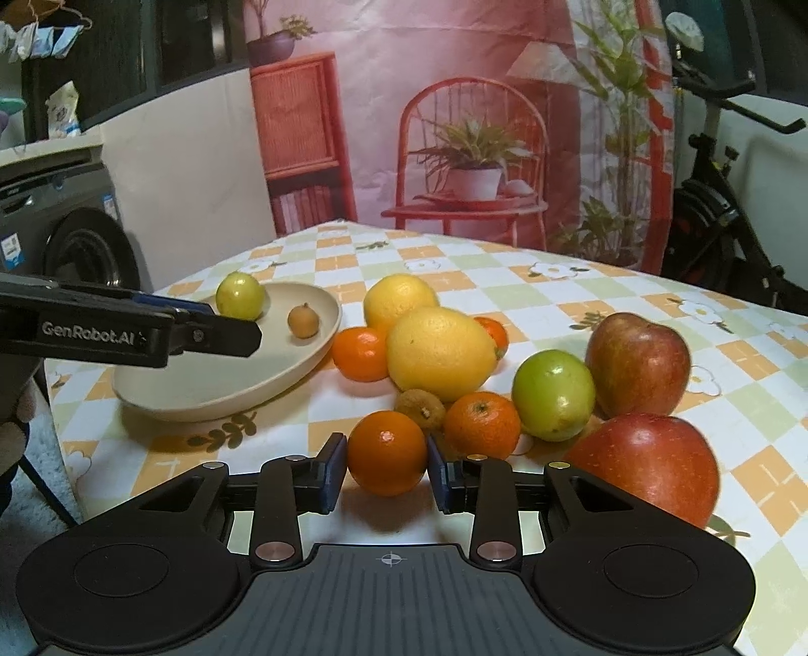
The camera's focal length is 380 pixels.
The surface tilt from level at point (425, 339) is 32 deg.
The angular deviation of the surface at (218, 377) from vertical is 90 deg.
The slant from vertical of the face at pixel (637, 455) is 70 deg.
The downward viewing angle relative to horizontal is 28 deg.
